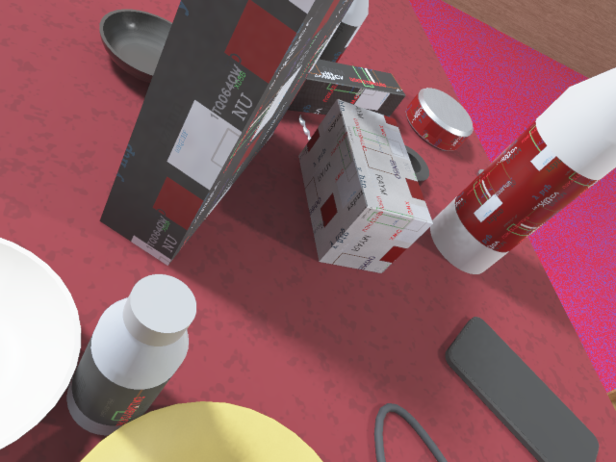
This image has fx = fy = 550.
Between the box at (361, 190) and the can at (439, 119), the greater distance from the camera belongs to the can.
The distance from the bottle at (132, 354) to the can at (439, 119) is 51.7 cm.
In camera coordinates, the bottle at (132, 354) has a depth of 24.7 cm.
